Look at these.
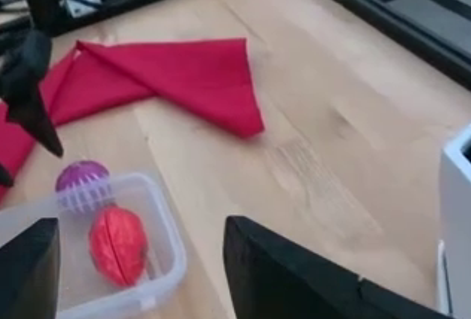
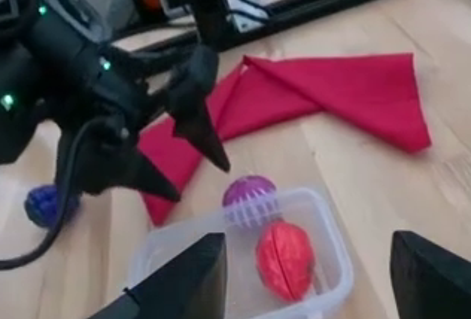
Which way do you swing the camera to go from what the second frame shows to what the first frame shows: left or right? right
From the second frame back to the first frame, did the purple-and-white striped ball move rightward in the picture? no
